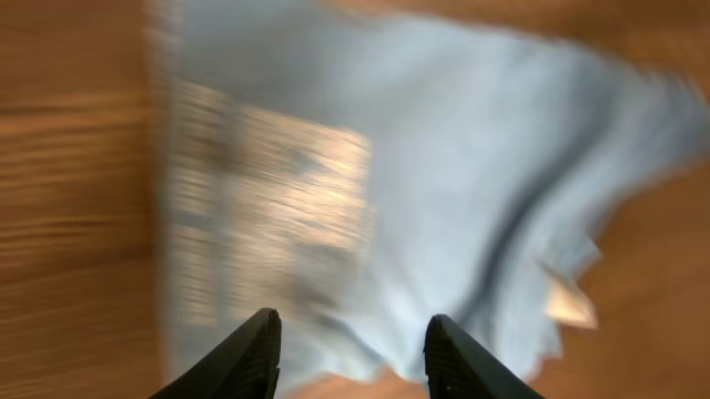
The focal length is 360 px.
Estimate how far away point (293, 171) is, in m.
0.186
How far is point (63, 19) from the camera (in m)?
0.148
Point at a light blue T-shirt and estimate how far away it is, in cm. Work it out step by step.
Position in the image: (444, 166)
Opposite edges: (160, 199), (618, 199)
Apparent size = 618 − 160 = 458 px
Physical size ≈ 27.1 cm
Distance from the camera = focal length × physical size / apparent size = 360 × 27.1 / 458 = 21.3 cm
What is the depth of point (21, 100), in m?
0.153
